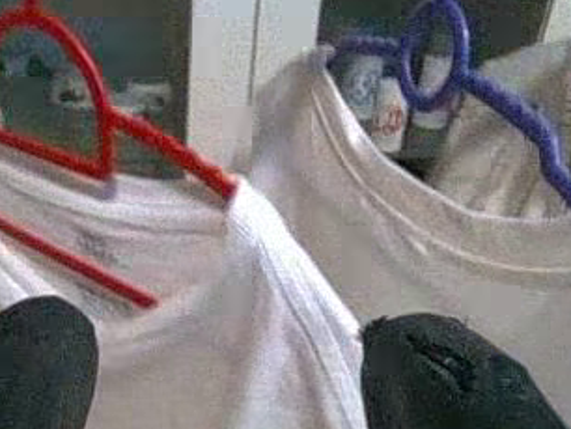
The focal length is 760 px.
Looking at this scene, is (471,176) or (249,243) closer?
(249,243)

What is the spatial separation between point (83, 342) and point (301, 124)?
29.3 cm

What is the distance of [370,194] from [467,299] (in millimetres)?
62

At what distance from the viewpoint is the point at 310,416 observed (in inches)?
10.97

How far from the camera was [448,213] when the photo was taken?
318 millimetres

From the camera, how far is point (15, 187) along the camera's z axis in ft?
1.101

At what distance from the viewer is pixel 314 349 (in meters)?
0.273

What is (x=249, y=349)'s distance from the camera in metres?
0.281

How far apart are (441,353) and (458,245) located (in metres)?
0.238

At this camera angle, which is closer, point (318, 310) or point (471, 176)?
point (318, 310)

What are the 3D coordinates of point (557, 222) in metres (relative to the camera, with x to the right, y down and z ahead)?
(0.098, 0.004, 0.296)

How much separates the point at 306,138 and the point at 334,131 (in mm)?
21

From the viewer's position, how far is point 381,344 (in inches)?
3.68

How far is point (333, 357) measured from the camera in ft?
0.895

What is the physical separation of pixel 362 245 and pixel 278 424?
10.2cm

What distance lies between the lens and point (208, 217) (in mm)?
309

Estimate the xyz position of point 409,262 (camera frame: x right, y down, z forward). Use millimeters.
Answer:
(52, 21, 334)

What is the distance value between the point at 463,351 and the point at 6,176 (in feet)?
0.959

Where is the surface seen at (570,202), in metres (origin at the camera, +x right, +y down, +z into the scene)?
(0.112, -0.004, 0.324)

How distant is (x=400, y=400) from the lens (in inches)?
3.48
